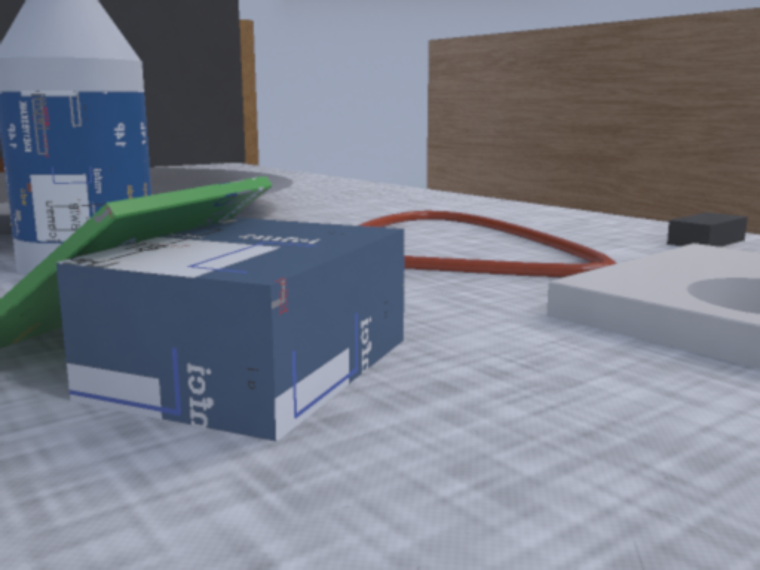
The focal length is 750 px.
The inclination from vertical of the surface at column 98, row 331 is 0 degrees.
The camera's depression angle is 14 degrees.
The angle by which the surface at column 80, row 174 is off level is 90 degrees.
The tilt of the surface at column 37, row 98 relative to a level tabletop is 90 degrees.
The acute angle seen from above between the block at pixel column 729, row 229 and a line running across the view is 41 degrees.
